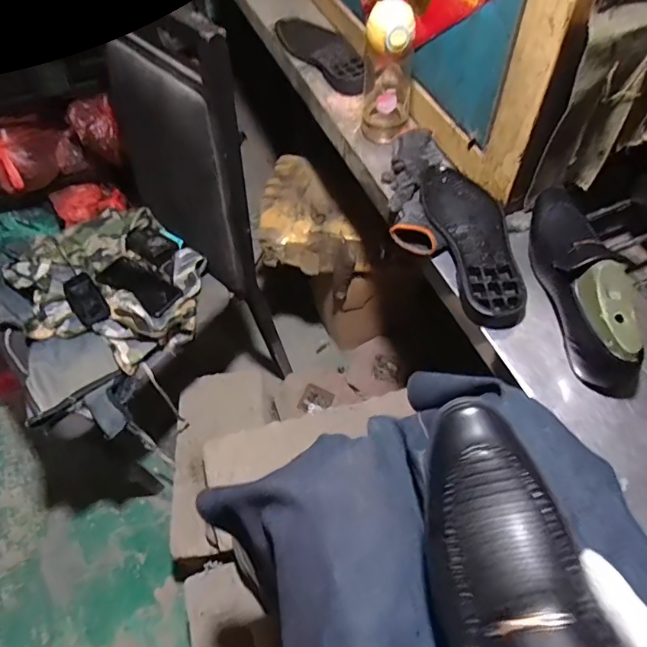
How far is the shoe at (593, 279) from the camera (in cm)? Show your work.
Edges: (550, 187), (631, 397)
True size across the view: about 27.0 cm
Apparent size = sqrt((631 - 550)^2 + (397 - 187)^2) = 225 px
Focal length: about 480 px
Depth = focal length * true size / apparent size = 480 * 27.0 / 225 = 57.6 cm
